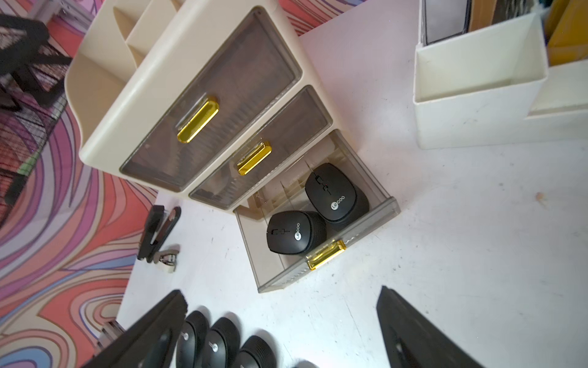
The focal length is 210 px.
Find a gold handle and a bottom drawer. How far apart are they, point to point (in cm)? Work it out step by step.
Gold handle: pixel (207, 111), depth ≈ 18.8 cm
Bottom drawer: pixel (266, 203), depth ≈ 37.3 cm
Gap in the image plane ≈ 10.3 cm
Depth gap = 37.3 - 18.8 = 18.5 cm
Straight-line distance = sqrt(gap in the image plane^2 + depth gap^2) = sqrt(10.3^2 + 18.5^2) = 21.2 cm
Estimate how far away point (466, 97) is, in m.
0.189
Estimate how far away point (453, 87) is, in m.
0.252
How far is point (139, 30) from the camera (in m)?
0.189
